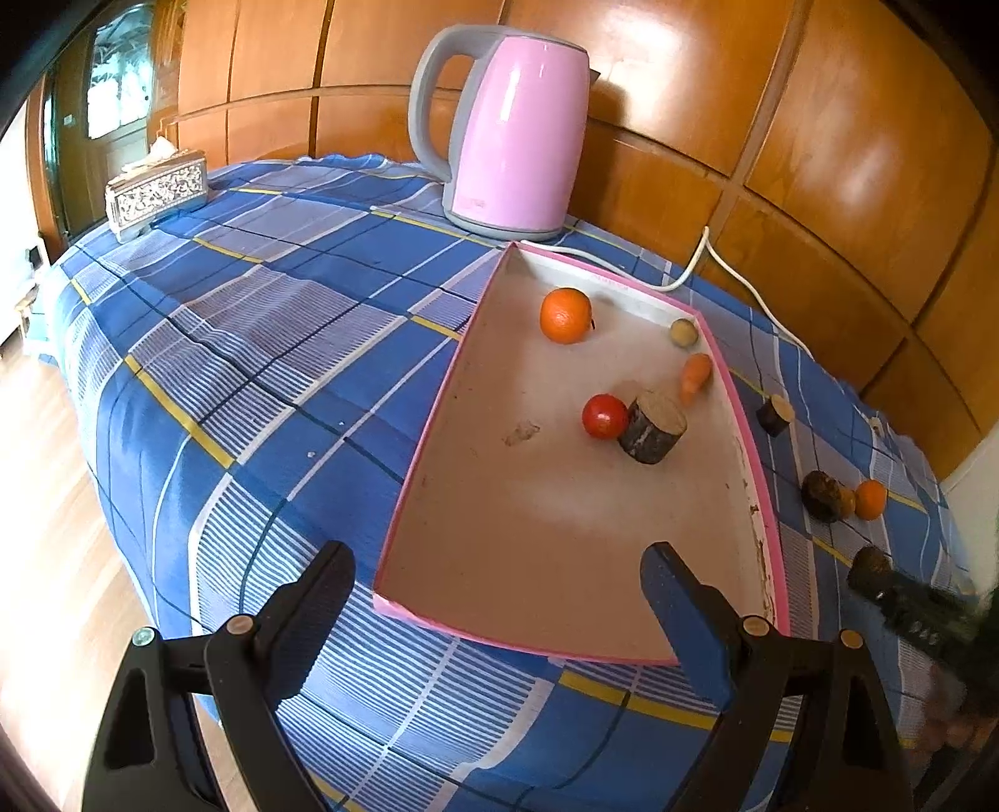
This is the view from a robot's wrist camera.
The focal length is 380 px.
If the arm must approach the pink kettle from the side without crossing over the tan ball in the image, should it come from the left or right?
left
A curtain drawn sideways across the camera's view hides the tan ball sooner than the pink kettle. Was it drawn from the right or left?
right
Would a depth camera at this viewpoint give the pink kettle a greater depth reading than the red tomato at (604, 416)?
yes
